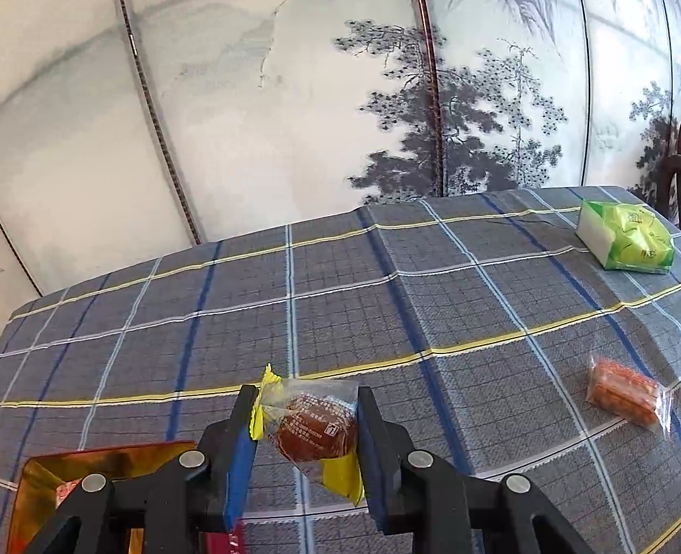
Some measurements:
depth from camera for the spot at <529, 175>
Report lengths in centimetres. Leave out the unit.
68.1

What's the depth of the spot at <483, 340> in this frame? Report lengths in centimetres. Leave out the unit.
26.7

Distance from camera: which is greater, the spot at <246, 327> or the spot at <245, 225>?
spot at <245, 225>

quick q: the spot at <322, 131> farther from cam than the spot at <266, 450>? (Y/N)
Y

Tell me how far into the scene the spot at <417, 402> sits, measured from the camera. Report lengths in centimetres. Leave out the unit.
23.0

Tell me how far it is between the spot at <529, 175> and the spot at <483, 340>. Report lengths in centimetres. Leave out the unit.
60.6

